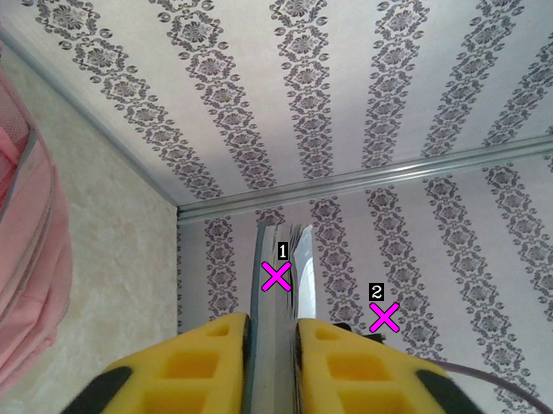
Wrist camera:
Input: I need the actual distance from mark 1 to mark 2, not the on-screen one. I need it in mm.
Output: 671
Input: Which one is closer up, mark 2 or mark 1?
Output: mark 1
